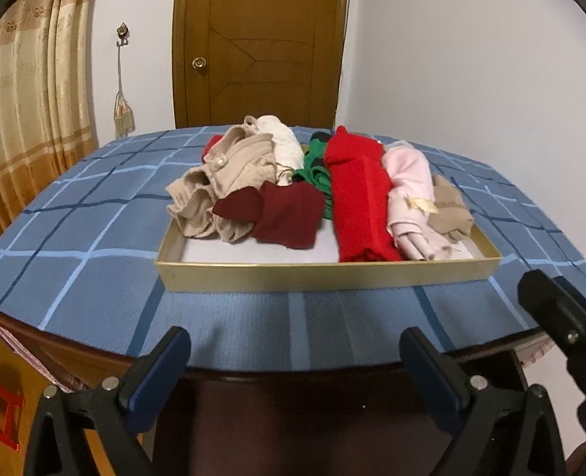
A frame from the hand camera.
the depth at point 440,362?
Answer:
That's 7.3 cm.
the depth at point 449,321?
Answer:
That's 16.3 cm.
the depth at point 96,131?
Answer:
That's 90.4 cm.
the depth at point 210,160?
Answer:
That's 23.0 cm.
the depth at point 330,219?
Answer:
That's 26.0 cm.
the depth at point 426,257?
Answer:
That's 17.0 cm.
